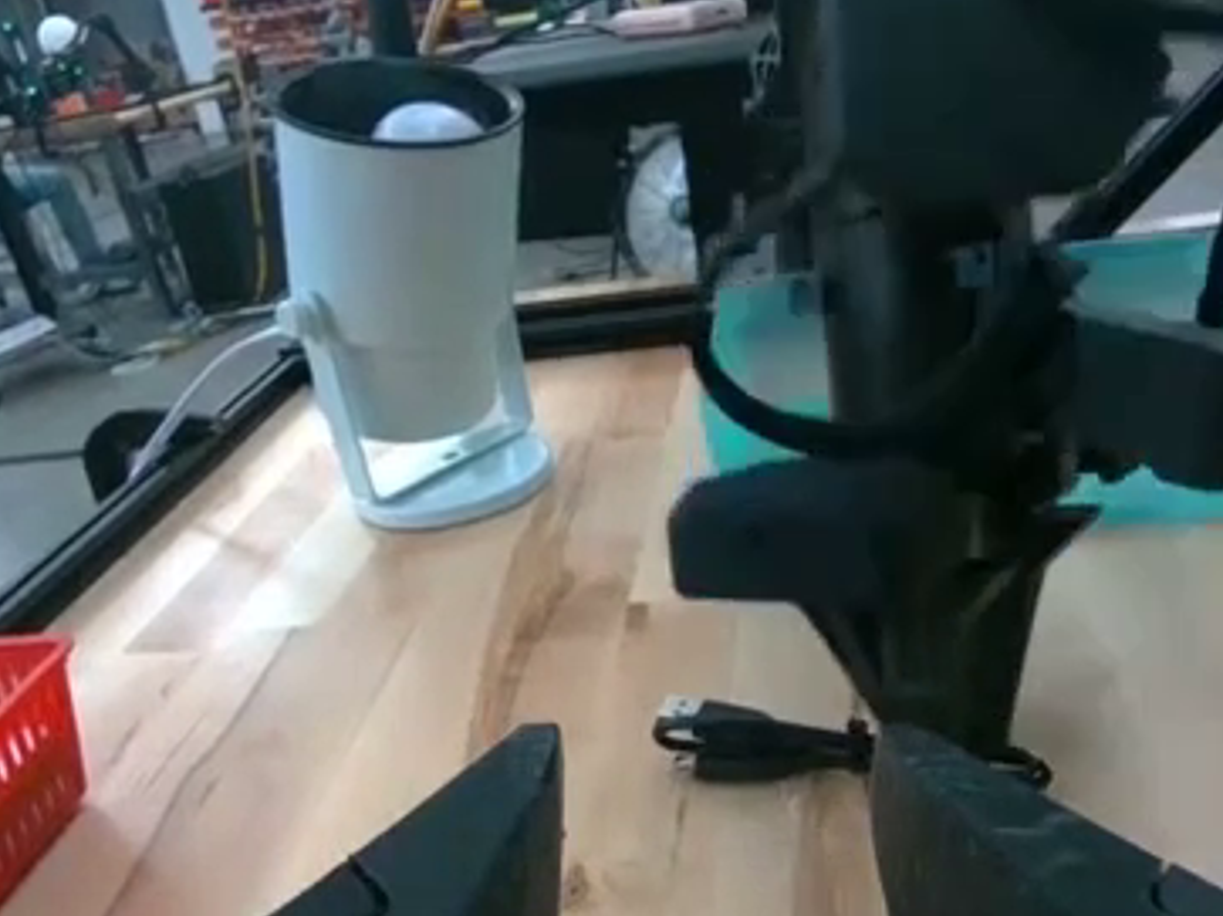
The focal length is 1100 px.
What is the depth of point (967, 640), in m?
0.299
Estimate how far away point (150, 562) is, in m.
0.702
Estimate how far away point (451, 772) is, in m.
0.459
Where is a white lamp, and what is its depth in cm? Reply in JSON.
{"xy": [396, 130], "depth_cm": 56.2}
